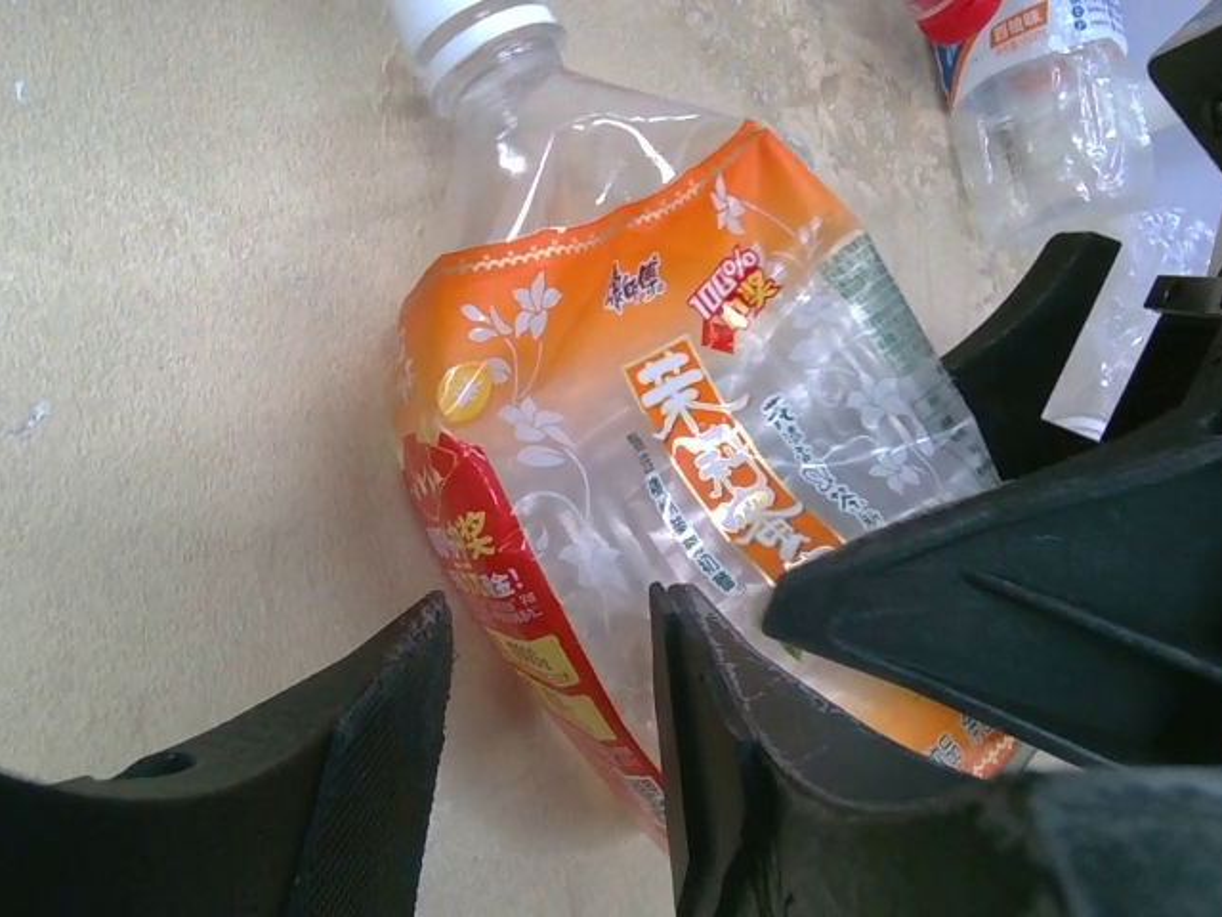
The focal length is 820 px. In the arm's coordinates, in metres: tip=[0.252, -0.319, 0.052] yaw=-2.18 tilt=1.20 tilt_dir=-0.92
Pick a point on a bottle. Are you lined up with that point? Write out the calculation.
Bottle: pixel (644, 383)
Where the gripper would land if lowered straight down: (562, 600)
Error right in the image ≈ 0.004 m
Error up in the image ≈ 0.037 m
Image right, in the arm's axes = (cos(yaw), sin(yaw)) = (cos(-2.18), sin(-2.18)) = (-0.572, -0.820)
Image up, in the arm's axes = (-sin(yaw), cos(yaw)) = (0.820, -0.572)
Move = error right * image right + error up * image up = 0.004 * (-0.572, -0.820) + 0.037 * (0.820, -0.572) = (0.028, -0.024) m
Goal = tip + move = (0.252, -0.319) + (0.028, -0.024) = (0.280, -0.343) m
Length of the move = sqrt(0.028^2 + (-0.024)^2) = 0.037 m
Lined up (within 0.02 m)? 0.037 >= 0.02, so no
